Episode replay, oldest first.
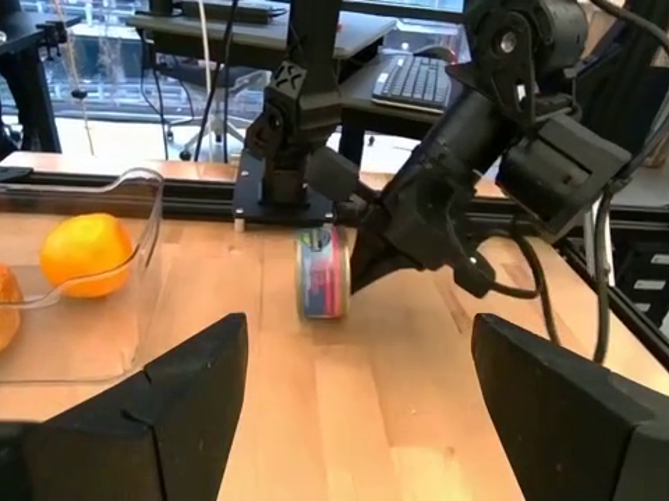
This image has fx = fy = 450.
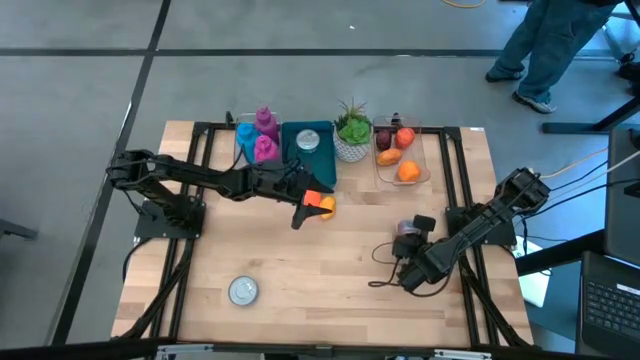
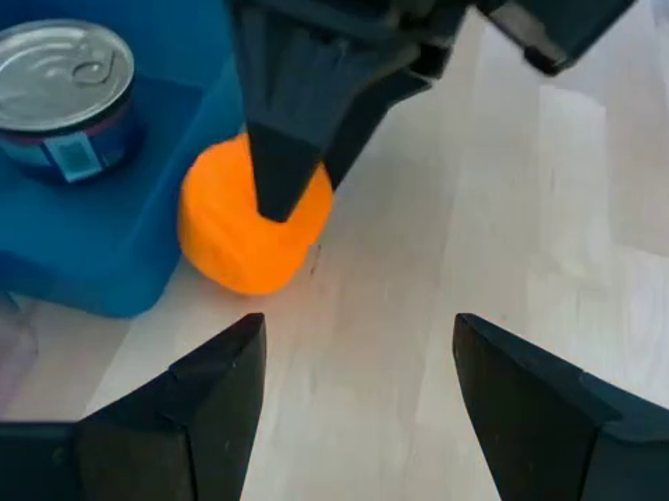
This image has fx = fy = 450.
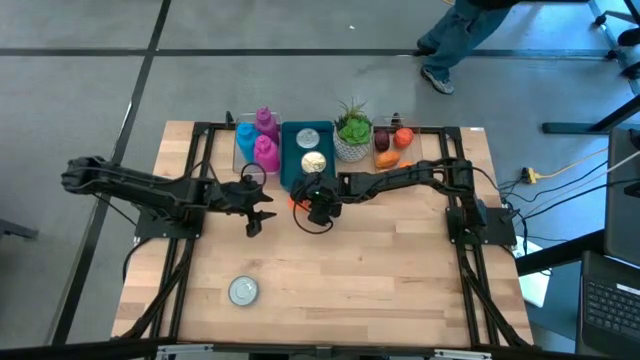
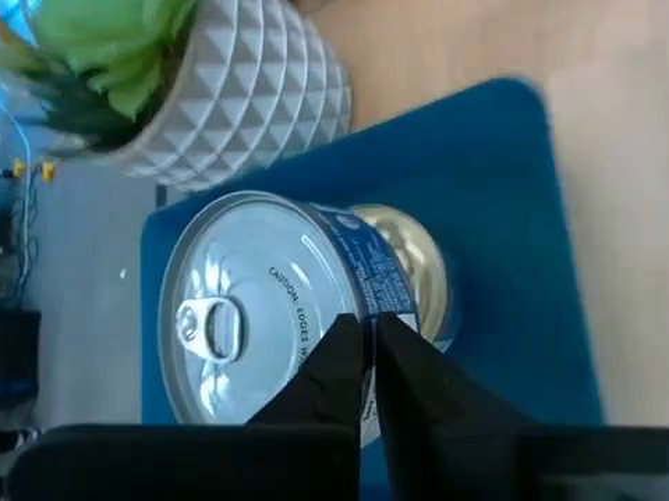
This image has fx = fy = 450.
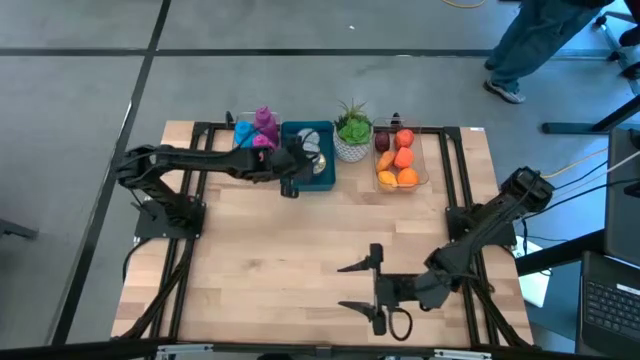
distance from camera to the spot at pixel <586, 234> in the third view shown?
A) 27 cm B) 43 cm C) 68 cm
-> A
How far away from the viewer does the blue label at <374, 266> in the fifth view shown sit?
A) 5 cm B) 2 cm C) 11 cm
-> C
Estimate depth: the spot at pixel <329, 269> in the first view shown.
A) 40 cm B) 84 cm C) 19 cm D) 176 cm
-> A
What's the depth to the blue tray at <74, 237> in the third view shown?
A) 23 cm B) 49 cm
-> A
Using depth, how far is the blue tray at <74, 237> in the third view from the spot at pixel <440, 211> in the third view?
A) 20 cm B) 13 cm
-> A
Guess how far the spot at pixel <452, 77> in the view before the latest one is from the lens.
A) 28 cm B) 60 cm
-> A
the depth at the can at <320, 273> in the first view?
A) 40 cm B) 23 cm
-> A
